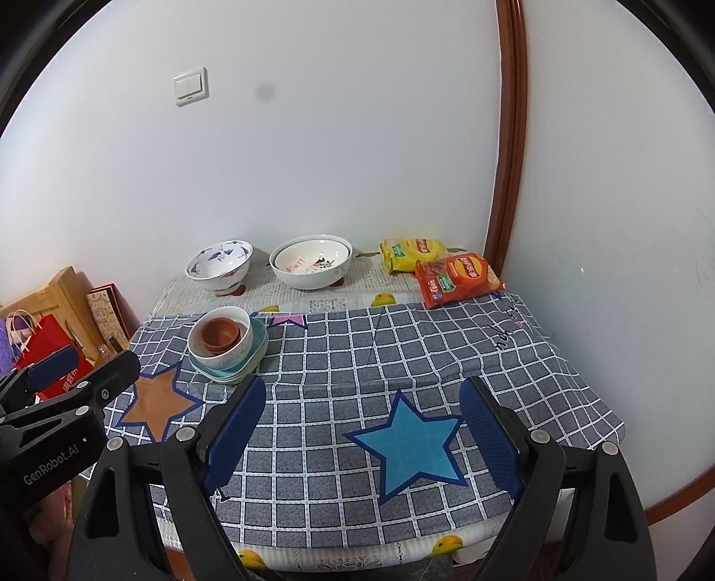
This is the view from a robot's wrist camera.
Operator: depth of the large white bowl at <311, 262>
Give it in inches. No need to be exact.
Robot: Roughly 28in.
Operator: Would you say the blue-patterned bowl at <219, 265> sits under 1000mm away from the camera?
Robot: Yes.
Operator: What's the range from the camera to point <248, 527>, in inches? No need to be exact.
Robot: Roughly 9in.
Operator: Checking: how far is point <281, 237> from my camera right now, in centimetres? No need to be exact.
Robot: Roughly 71cm.
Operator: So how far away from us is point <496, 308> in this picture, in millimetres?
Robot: Roughly 564mm.
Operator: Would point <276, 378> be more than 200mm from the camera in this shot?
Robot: Yes.
